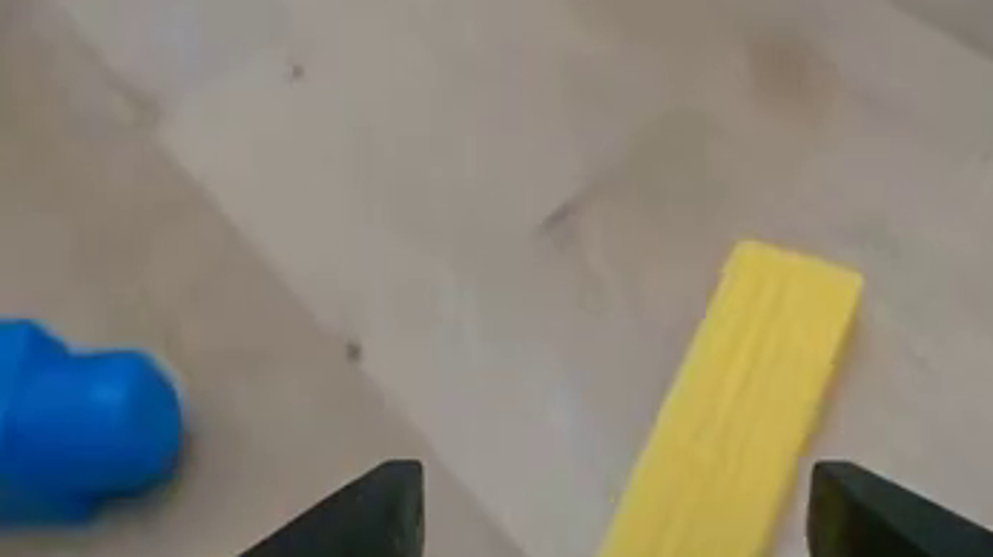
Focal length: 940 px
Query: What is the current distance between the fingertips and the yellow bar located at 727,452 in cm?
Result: 4.6
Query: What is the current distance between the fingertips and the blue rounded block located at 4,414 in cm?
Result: 11.8
